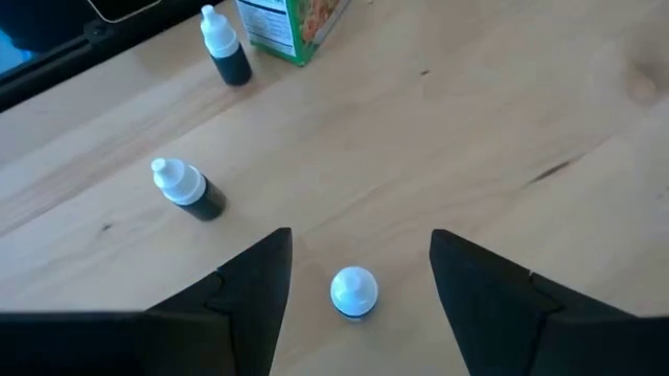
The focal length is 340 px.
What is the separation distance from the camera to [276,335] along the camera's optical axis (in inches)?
3.52

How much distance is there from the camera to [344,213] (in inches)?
6.78

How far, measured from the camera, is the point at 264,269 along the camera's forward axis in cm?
7.6

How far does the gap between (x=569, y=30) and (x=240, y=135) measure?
0.688 feet

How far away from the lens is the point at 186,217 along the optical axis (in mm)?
178

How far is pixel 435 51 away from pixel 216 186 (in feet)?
0.50

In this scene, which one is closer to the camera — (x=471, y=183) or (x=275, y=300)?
(x=275, y=300)

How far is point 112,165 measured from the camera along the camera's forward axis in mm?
196

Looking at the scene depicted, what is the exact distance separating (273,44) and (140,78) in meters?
0.09

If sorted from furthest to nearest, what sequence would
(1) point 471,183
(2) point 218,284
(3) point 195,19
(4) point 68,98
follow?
(3) point 195,19
(4) point 68,98
(1) point 471,183
(2) point 218,284

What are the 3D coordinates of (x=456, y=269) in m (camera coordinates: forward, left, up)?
(0.088, -0.032, -0.022)

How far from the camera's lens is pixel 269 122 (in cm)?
19.9

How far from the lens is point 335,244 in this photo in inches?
6.54

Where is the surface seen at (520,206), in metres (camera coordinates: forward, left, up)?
(0.166, -0.092, -0.010)

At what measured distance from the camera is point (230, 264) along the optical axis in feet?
0.26

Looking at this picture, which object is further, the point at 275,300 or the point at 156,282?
the point at 156,282

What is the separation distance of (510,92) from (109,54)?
267 mm

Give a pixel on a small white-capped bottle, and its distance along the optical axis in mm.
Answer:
(353, 292), 141 mm
